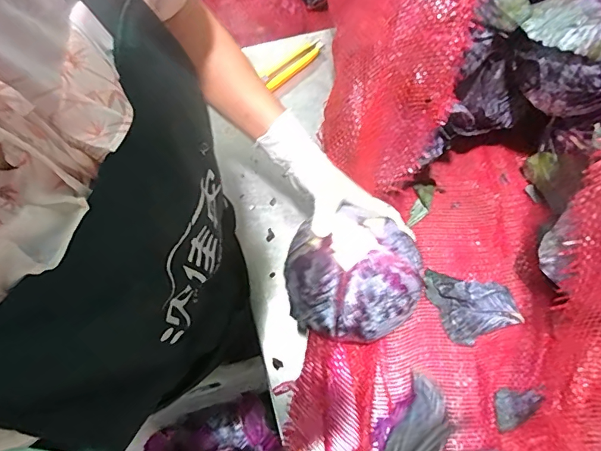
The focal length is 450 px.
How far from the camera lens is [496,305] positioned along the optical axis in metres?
0.530

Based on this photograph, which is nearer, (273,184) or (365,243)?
(365,243)

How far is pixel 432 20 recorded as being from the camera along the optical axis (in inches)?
17.55

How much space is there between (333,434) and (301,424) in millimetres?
35

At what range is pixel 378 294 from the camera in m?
0.406

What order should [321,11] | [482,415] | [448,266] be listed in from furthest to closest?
[321,11], [448,266], [482,415]

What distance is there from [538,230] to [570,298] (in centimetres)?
17.5

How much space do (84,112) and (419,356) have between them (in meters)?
0.428

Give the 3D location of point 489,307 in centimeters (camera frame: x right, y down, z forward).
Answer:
(22.5, 9.8, 53.0)

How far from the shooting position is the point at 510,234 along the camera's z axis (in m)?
0.571

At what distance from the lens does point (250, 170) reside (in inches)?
24.17

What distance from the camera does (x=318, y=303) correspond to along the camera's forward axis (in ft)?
1.360

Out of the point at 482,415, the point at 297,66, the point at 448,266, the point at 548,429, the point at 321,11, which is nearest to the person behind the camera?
the point at 548,429

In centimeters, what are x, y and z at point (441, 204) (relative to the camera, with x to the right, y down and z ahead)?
(18.7, -2.8, 59.3)

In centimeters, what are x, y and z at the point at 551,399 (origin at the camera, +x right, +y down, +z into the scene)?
(21.7, 15.0, 38.4)

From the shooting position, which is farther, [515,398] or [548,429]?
[515,398]

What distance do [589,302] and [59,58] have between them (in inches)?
17.09

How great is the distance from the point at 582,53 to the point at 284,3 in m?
0.829

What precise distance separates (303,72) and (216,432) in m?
0.671

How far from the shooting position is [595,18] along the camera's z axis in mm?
431

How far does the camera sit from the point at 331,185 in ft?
1.529

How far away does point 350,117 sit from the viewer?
1.663 feet

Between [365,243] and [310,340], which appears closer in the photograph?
[365,243]
